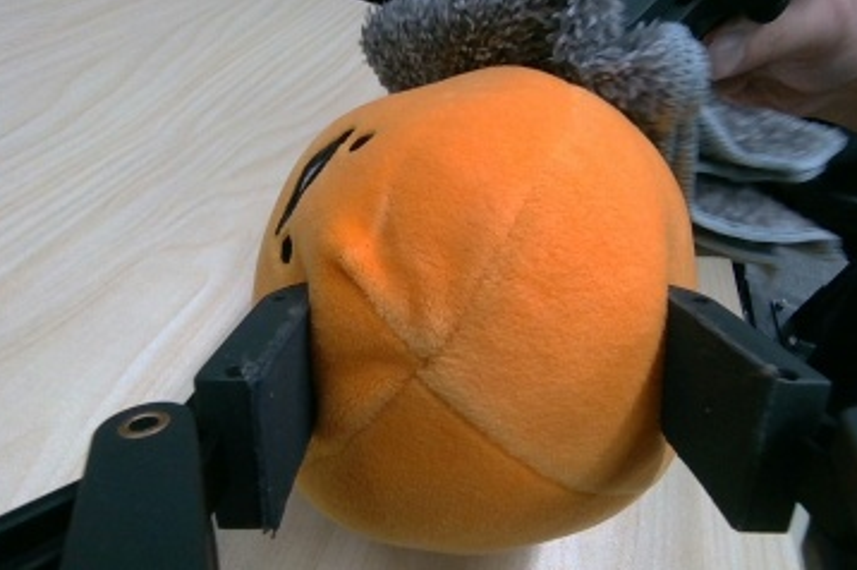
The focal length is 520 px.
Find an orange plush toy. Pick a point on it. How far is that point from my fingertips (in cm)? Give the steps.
Where the fingertips would meet: pixel (479, 317), depth ≈ 11.4 cm
Orange plush toy: pixel (479, 228), depth ≈ 7.6 cm
Forward = object depth − fingertip depth = 7.6 − 11.4 = -3.8 cm
Right of the fingertips ≈ -0.3 cm
Down from the fingertips ≈ -1.5 cm
Distance = √(forward² + right² + down²) = √((-3.8)² + (-0.3)² + (-1.5)²) = 4.1 cm
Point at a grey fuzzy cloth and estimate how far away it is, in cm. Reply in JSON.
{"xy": [434, 37], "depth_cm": 14.9}
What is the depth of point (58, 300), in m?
0.18
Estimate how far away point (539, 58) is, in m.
0.14
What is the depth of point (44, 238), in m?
0.20
